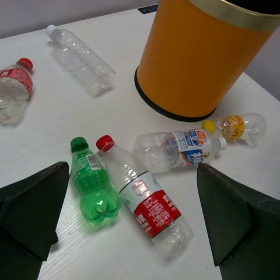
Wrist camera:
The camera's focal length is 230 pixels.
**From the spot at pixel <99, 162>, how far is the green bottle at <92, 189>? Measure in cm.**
The distance is about 4.8 centimetres.

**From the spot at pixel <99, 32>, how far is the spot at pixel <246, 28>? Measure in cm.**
The distance is about 42.9 centimetres.

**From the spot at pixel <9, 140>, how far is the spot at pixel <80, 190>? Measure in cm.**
The distance is about 17.7 centimetres.

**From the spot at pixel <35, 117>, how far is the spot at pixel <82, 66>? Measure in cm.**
The distance is about 17.7 centimetres.

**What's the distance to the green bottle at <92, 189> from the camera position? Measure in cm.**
34.4 centimetres or so.

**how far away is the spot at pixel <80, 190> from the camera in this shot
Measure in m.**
0.348 metres.

